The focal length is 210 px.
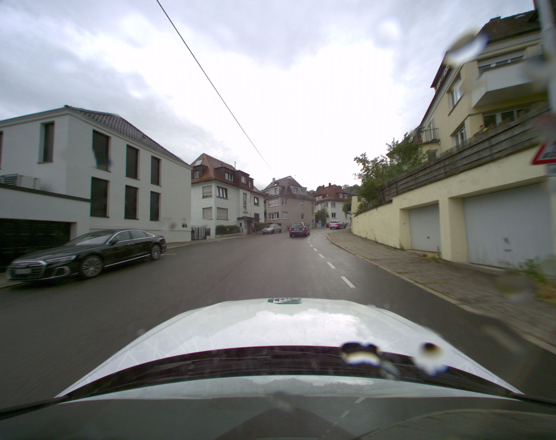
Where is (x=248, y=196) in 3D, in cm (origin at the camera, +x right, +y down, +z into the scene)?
(-564, -374, 3534)

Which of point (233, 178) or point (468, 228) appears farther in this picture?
point (233, 178)

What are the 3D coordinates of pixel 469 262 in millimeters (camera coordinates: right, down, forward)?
(6175, 1405, 6848)

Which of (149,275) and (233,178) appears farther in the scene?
(233,178)

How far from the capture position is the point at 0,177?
12.2m

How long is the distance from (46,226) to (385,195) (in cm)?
1697

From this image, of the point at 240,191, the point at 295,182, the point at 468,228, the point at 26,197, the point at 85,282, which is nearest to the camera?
the point at 85,282

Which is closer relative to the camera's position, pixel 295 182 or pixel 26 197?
pixel 26 197

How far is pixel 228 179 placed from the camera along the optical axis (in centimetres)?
3269

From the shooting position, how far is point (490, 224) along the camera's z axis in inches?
240

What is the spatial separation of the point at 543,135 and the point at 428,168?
15.3 ft

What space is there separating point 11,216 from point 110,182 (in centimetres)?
592

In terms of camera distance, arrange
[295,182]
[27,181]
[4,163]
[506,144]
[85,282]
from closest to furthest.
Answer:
[506,144] → [85,282] → [27,181] → [4,163] → [295,182]

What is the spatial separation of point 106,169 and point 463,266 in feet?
60.6

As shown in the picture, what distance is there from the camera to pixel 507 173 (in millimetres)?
5161

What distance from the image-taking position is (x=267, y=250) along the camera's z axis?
10.9 m

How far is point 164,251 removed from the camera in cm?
1025

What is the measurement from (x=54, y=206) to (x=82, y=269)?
18.7 ft

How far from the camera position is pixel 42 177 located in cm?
1148

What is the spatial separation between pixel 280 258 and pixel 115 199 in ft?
40.6

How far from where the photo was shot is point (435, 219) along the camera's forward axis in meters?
8.33

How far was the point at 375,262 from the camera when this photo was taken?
289 inches

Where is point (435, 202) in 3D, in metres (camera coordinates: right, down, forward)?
(6.08, -0.63, 8.20)
